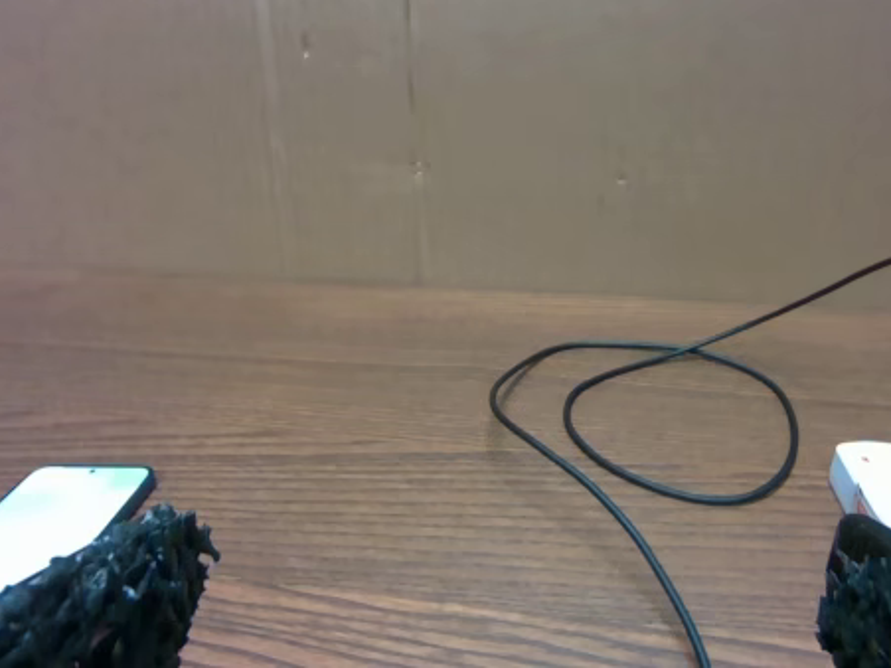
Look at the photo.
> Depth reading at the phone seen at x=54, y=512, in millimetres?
Around 346 mm
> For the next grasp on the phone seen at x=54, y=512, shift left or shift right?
Left
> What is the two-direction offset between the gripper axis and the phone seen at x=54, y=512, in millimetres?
Left by 255 mm / down by 173 mm
